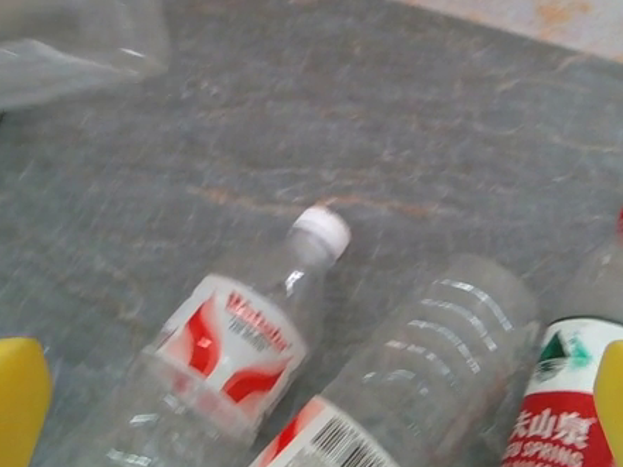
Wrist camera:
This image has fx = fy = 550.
### Suppose the camera faces due south. Is the white-capped bottle located at (x=242, y=340) on the east or west side of the red-capped bottle located at (x=571, y=401)?
[A] east
[B] west
[A] east

### If the white-capped bottle located at (x=242, y=340) and the red-capped bottle located at (x=571, y=401) are sorted by x with reverse=True, which ends up last, the red-capped bottle located at (x=571, y=401) or the white-capped bottle located at (x=242, y=340)?
[A] the red-capped bottle
[B] the white-capped bottle
[B] the white-capped bottle

